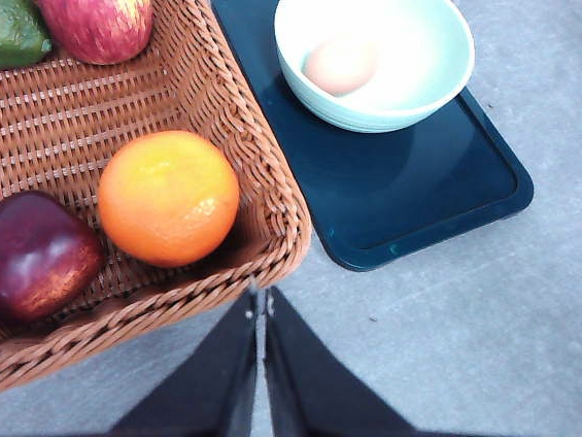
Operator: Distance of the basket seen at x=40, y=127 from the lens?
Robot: approximately 31.5 centimetres
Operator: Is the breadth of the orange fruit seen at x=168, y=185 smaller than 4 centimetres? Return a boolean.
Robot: false
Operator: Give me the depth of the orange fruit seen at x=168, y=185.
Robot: approximately 24.2 centimetres
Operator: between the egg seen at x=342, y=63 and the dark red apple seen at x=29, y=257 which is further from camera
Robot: the egg
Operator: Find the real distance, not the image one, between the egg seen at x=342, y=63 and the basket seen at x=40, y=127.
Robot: approximately 22.6 centimetres
